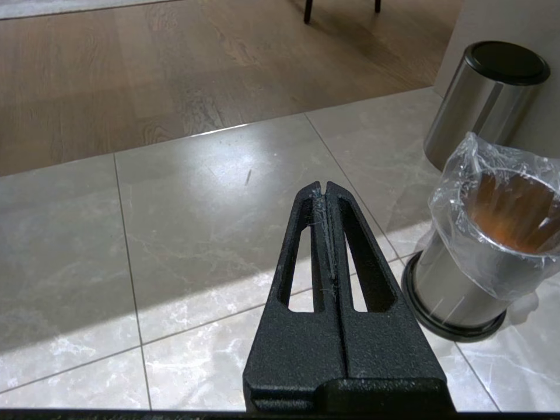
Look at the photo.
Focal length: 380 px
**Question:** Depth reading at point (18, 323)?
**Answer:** Close to 80.2 cm.

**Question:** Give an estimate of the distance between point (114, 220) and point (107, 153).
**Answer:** They're about 27.1 cm apart.

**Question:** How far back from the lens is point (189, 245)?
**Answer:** Depth: 93.7 cm.

